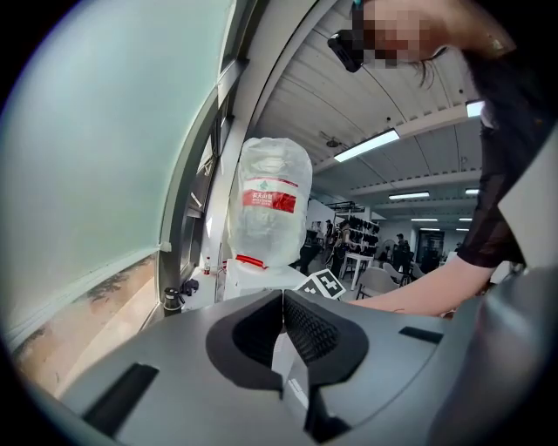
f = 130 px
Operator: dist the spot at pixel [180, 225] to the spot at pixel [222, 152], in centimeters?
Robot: 140.4
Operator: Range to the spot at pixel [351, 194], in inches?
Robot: 161.2
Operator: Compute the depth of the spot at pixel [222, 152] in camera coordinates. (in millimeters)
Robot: 1628
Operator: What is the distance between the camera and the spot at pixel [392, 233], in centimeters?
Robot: 410.9
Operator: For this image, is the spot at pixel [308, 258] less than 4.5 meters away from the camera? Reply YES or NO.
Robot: YES
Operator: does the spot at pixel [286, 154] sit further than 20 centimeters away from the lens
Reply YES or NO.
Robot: YES
